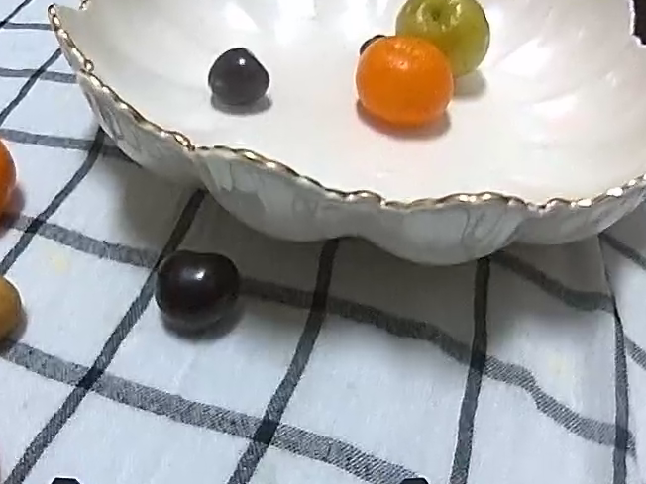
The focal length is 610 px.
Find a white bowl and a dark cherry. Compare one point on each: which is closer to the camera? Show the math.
White bowl: pixel (563, 132), depth ≈ 25.1 cm
Dark cherry: pixel (193, 288), depth ≈ 19.6 cm
Compare the depths: 19.6 < 25.1
Closer to the camera: dark cherry
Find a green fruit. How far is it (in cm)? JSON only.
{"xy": [441, 15], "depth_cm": 25.4}
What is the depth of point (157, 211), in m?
0.243
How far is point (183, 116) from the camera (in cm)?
26.3
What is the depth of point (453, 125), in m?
0.263
